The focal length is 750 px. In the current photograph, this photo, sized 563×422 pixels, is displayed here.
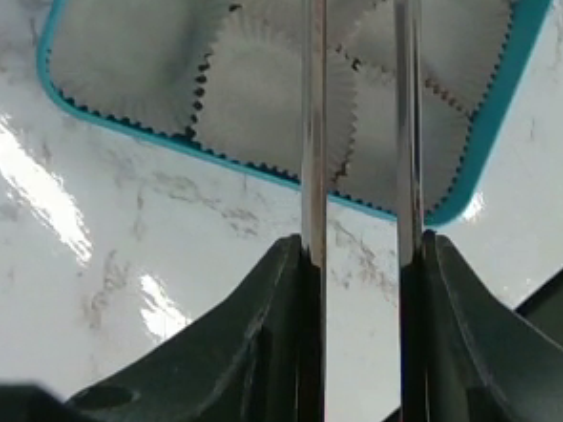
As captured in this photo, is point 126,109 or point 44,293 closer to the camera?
point 126,109

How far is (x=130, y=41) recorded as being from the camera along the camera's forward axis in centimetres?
30.3

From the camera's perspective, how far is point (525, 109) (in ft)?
1.241

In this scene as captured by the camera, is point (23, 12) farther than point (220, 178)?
No

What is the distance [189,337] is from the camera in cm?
9.6

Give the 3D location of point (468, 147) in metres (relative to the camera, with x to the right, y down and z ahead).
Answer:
(0.086, -0.029, 0.338)

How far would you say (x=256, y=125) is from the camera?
319 mm

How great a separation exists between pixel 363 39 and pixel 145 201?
0.122 m

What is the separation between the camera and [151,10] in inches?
11.86

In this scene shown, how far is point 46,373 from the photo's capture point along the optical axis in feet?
1.185

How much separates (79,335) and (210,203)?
0.084m

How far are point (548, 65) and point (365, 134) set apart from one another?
0.118 meters

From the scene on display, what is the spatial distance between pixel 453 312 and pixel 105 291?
279 mm

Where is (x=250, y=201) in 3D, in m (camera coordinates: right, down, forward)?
(-0.014, -0.005, 0.360)

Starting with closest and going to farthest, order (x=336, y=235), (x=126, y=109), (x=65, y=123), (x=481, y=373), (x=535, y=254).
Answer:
(x=481, y=373)
(x=126, y=109)
(x=65, y=123)
(x=336, y=235)
(x=535, y=254)

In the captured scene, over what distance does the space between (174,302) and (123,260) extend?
0.032 meters

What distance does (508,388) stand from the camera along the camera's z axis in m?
0.073

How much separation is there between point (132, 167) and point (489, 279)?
196mm

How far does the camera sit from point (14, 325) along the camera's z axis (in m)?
0.352

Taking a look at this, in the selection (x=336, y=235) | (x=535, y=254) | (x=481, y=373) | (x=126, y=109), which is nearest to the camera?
(x=481, y=373)

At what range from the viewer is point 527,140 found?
383 mm

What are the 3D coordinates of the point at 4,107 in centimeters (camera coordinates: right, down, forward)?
(-11.5, -4.4, 32.6)

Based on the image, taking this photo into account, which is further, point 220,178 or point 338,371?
point 338,371
